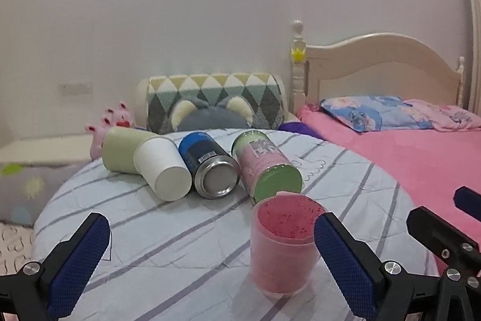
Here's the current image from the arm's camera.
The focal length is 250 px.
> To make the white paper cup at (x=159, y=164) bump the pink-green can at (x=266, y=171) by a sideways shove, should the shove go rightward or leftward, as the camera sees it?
rightward
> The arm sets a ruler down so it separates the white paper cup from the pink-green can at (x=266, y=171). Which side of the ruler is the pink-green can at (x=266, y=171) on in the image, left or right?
right
